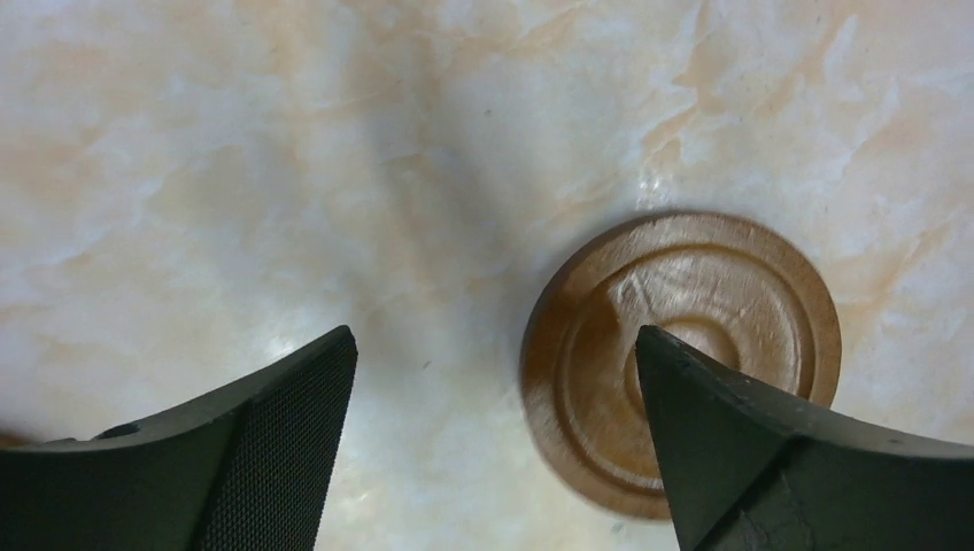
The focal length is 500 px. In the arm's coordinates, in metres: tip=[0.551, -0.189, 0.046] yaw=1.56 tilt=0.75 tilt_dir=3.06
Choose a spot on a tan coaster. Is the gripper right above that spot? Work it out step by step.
Tan coaster: pixel (692, 272)
Going straight down, the gripper lands at: (492, 329)
Offset right in the picture ≈ 0.065 m
Offset up in the picture ≈ 0.019 m
Picture right, in the arm's axes = (cos(yaw), sin(yaw)) = (cos(1.56), sin(1.56)) = (0.011, 1.000)
Picture up, in the arm's axes = (-sin(yaw), cos(yaw)) = (-1.000, 0.011)
Move = offset right × picture right + offset up × picture up = 0.065 × (0.011, 1.000) + 0.019 × (-1.000, 0.011) = (-0.018, 0.065) m
Goal = tip + move = (0.551, -0.189) + (-0.018, 0.065) = (0.533, -0.124) m
Distance to move = √((-0.018)² + 0.065²) = 0.067 m
Lined up (within 0.02 m)? 0.067 ≥ 0.02, so no
